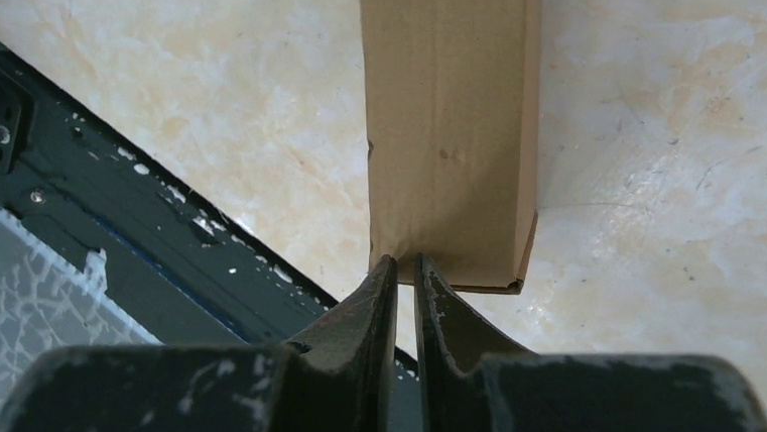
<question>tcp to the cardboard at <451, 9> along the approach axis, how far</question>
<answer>44 millimetres.</answer>
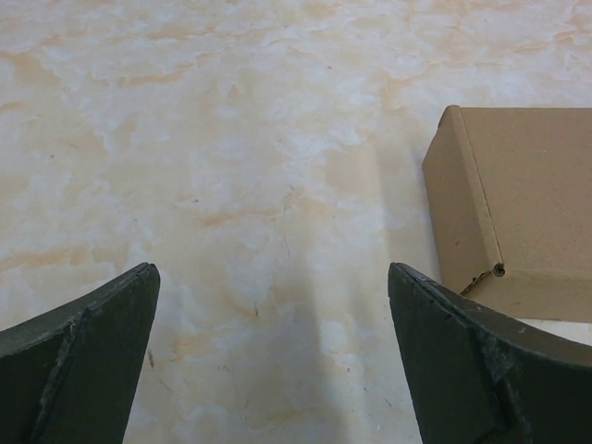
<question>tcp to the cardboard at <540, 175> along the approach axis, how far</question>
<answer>50 millimetres.</answer>
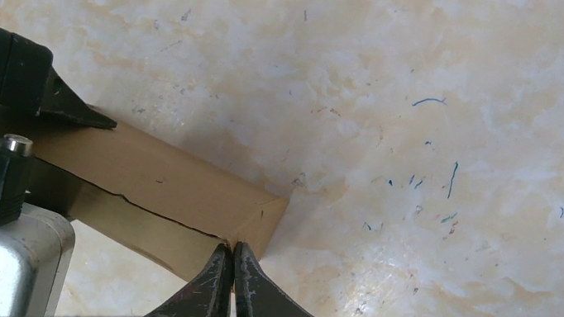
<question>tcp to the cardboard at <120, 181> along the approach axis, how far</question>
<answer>38 millimetres.</answer>
